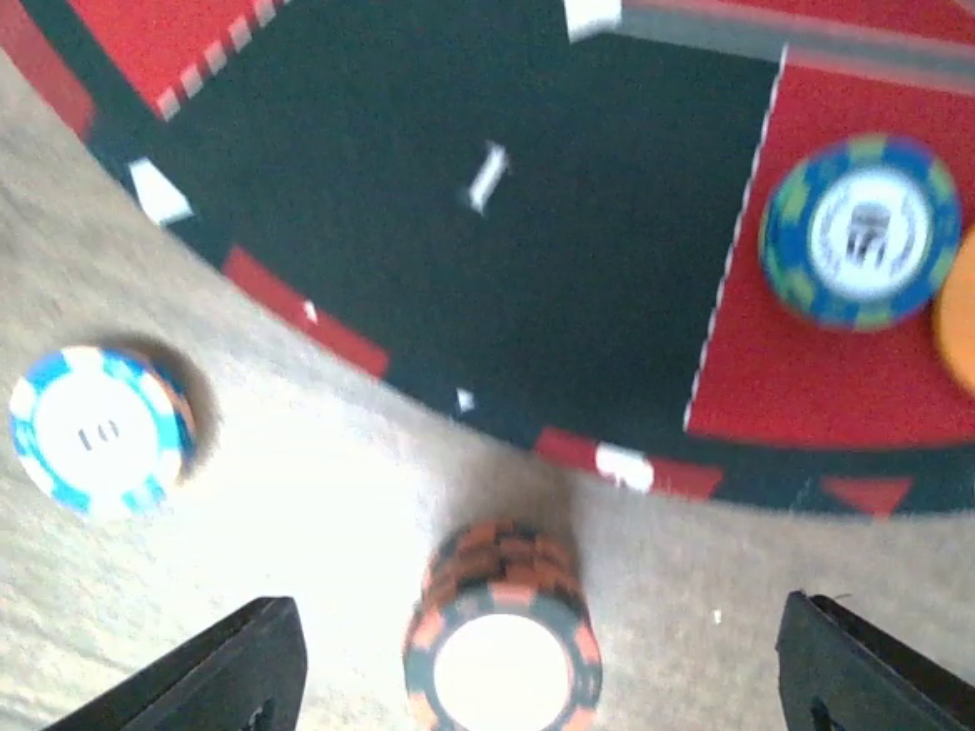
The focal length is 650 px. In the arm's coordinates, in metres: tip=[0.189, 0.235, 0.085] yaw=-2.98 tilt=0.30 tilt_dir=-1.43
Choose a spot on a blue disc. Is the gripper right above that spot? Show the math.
Blue disc: at (862, 221)
Where the gripper would land: (539, 495)
Error right in the picture ≈ 0.071 m
Error up in the picture ≈ 0.067 m
Picture right, in the arm's axes = (cos(yaw), sin(yaw)) = (cos(-2.98), sin(-2.98)) = (-0.987, -0.161)
Picture up, in the arm's axes = (-sin(yaw), cos(yaw)) = (0.161, -0.987)
Move = error right × picture right + error up × picture up = 0.071 × (-0.987, -0.161) + 0.067 × (0.161, -0.987) = (-0.059, -0.078) m
New position = tip + move = (0.189, 0.235) + (-0.059, -0.078) = (0.130, 0.157) m
Distance to move = √((-0.059)² + (-0.078)²) = 0.098 m
Lined up (within 0.02 m)? 0.098 ≥ 0.02, so no
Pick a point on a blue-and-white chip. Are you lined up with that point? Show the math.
Blue-and-white chip: at (102, 426)
Where the gripper would land: (539, 495)
Error right in the picture ≈ -0.103 m
Error up in the picture ≈ 0.020 m
Picture right, in the arm's axes = (cos(yaw), sin(yaw)) = (cos(-2.98), sin(-2.98)) = (-0.987, -0.161)
Picture up, in the arm's axes = (-sin(yaw), cos(yaw)) = (0.161, -0.987)
Move = error right × picture right + error up × picture up = -0.103 × (-0.987, -0.161) + 0.020 × (0.161, -0.987) = (0.105, -0.003) m
New position = tip + move = (0.189, 0.235) + (0.105, -0.003) = (0.294, 0.232) m
Distance to move = √(0.105² + (-0.003)²) = 0.105 m
Lined up (within 0.02 m)? 0.105 ≥ 0.02, so no
